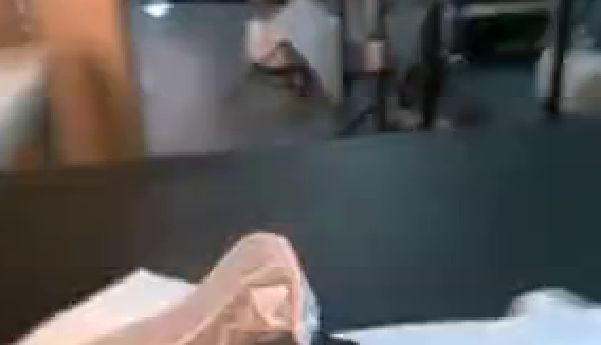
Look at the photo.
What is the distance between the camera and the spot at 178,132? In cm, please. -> About 322.3 cm.
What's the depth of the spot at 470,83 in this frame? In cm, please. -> Around 365.0 cm.
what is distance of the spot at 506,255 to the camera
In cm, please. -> Around 44.1 cm.
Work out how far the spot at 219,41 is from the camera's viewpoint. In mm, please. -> Estimated at 5060 mm.
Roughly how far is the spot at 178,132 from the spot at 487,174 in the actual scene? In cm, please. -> The distance is about 276.3 cm.
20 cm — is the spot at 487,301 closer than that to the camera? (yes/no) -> no
